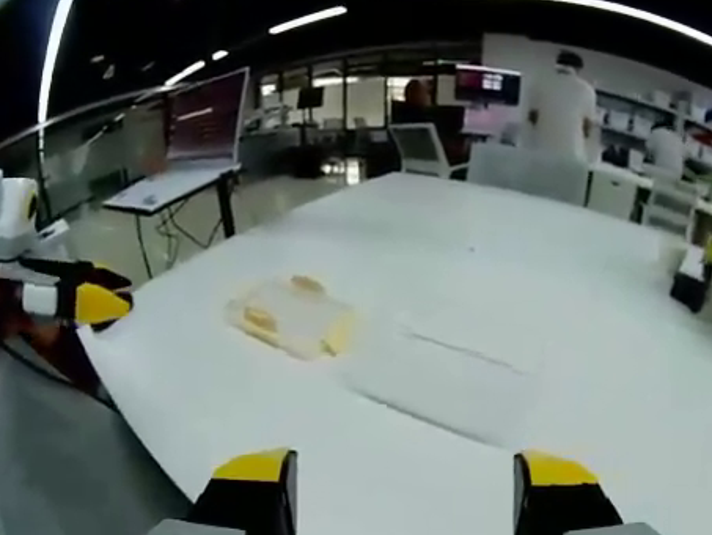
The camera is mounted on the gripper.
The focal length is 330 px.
Prompt: How far is the surface at <489, 73> from where the picture was taken (centimeters)? A rough figure will do.
Response: ~280 centimetres.

Prompt: What's nearer the camera in this picture, the surface at <289, 436> or the surface at <464, 252>?
Response: The surface at <289, 436>.

Prompt: Give the 3D distance separating the surface at <289, 436> and the surface at <464, 252>. [centimeters] A rough figure will do.
Response: ~46 centimetres.

Prompt: camera to the surface at <406, 139> distance pls
[centimeters] A rough figure will do.
Response: ~237 centimetres.

